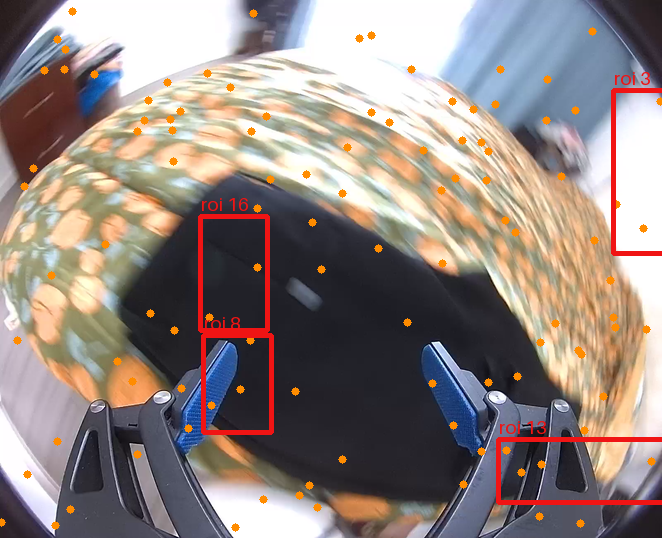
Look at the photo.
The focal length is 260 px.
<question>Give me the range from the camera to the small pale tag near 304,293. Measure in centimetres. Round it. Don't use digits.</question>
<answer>Twenty centimetres.</answer>
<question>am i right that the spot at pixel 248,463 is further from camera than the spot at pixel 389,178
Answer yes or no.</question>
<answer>No.</answer>
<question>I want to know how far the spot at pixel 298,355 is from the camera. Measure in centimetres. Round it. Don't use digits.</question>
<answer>Seventeen centimetres.</answer>
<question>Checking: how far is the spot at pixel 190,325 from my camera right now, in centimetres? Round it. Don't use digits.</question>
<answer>Sixteen centimetres.</answer>
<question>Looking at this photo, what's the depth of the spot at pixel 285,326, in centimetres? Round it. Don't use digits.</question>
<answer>Eighteen centimetres.</answer>
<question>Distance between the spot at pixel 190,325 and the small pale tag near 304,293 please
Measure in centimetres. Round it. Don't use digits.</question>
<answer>Nine centimetres.</answer>
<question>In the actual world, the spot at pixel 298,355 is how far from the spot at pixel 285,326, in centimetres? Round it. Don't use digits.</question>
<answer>Two centimetres.</answer>
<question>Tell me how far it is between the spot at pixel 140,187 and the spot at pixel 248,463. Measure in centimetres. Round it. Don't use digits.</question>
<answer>Twenty-eight centimetres.</answer>
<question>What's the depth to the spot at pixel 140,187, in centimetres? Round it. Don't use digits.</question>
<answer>Twenty-one centimetres.</answer>
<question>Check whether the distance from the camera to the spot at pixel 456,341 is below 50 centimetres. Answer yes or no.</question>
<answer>Yes.</answer>
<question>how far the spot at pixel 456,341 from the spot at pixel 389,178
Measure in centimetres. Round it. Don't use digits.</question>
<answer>Twenty-four centimetres.</answer>
